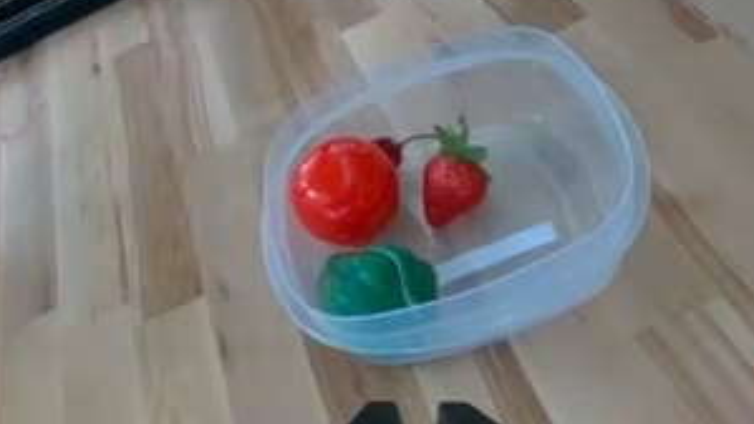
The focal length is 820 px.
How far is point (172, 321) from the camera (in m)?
0.436
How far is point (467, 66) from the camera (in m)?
0.438
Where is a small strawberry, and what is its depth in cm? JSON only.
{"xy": [455, 172], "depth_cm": 39.5}
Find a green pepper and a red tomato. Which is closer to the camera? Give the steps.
Green pepper: pixel (377, 281), depth ≈ 35.7 cm
Red tomato: pixel (346, 182), depth ≈ 39.6 cm
Compare the depths: 35.7 < 39.6
Answer: green pepper
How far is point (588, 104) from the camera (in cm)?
41.3
